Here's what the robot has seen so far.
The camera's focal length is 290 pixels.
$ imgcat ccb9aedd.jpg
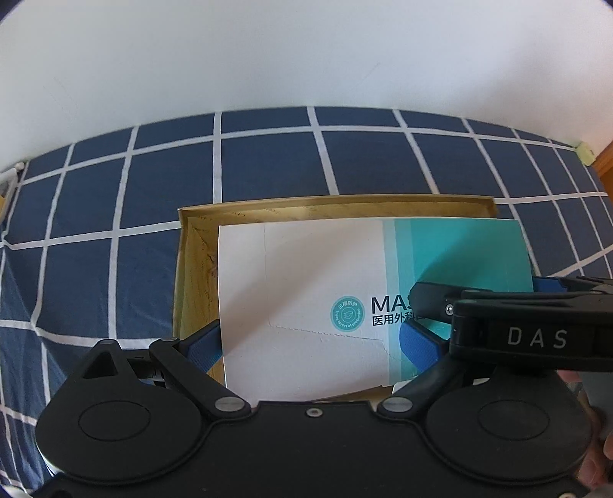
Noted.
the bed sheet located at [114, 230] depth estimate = 33.1 centimeters
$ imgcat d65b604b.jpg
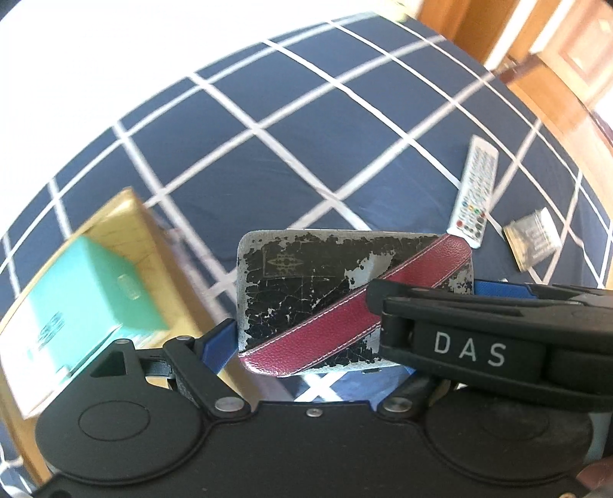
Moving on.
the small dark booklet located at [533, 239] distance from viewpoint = 32.6 centimeters
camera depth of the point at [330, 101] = 37.3 centimeters
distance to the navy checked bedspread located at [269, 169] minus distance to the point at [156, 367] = 25.1 centimeters
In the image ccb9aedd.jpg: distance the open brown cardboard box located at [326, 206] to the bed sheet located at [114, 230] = 30.1 centimeters
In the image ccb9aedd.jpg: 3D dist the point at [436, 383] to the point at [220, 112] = 48.7 centimeters
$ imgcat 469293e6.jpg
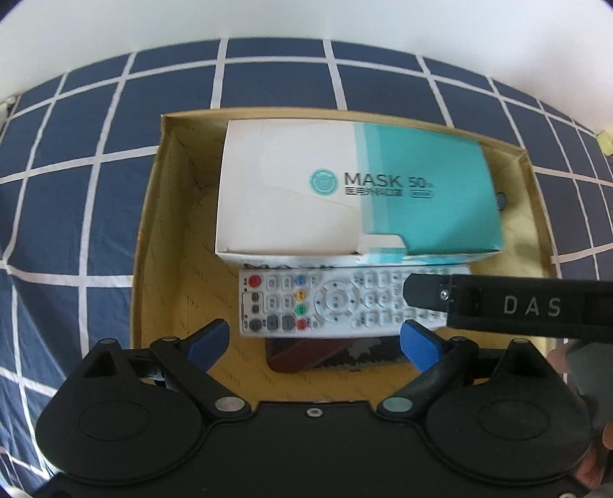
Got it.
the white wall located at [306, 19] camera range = 30.1 centimeters
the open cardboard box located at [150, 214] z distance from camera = 15.6 centimeters
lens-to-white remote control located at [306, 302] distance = 18.7 centimeters
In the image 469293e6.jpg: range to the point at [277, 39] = 32.6 centimeters
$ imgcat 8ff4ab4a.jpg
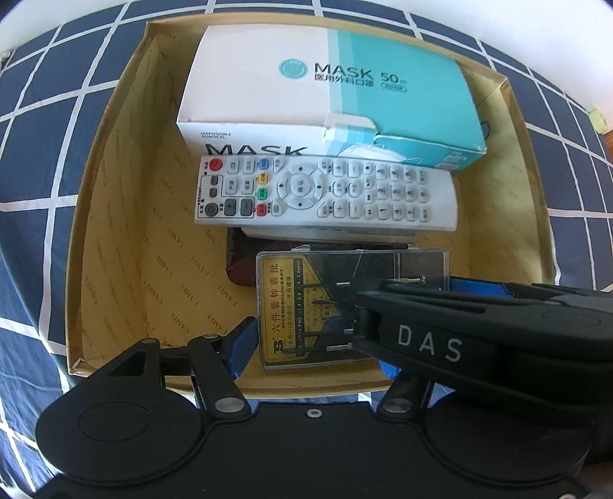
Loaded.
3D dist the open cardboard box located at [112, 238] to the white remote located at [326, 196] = 14.2 centimeters
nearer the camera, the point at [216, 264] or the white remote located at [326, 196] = The white remote located at [326, 196]
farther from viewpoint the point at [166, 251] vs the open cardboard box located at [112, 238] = The point at [166, 251]
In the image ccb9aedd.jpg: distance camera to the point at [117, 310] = 29.5 centimeters
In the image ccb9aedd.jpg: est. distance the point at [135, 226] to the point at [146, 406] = 35.8 centimeters
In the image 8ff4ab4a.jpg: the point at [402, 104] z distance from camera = 15.8 centimeters
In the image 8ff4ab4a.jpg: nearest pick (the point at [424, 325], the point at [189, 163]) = The point at [424, 325]
